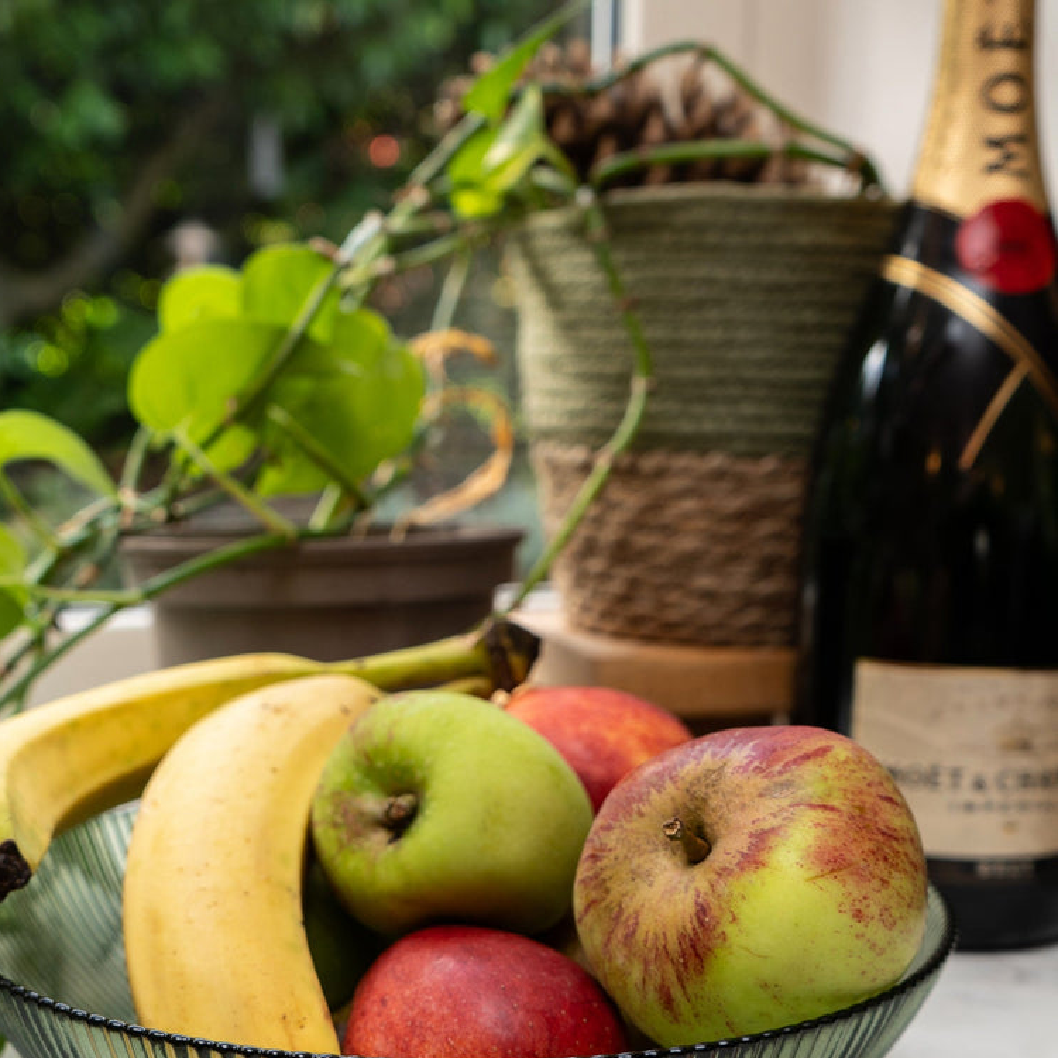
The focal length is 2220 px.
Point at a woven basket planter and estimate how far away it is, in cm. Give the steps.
Position in the image: (704, 402)
Edge pixels: (651, 639), (720, 182)
Apparent size = √((720 − 651)² + (639 − 182)²) = 462 px
True size ≈ 16.3 cm
Distance = focal length × true size / apparent size = 2220 × 16.3 / 462 = 78.3 cm
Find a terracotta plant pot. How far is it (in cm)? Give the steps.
Position in the image: (323, 587)
Edge pixels: (136, 581), (514, 574)
Apparent size = √((514 − 136)² + (581 − 574)²) = 378 px
True size ≈ 12.6 cm
Distance = focal length × true size / apparent size = 2220 × 12.6 / 378 = 74.0 cm
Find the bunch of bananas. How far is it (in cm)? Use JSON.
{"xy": [185, 820], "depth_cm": 55.1}
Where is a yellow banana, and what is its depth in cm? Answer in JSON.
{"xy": [114, 758], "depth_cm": 62.1}
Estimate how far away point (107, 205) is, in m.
1.029
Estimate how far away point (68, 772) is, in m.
0.603
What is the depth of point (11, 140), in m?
1.017
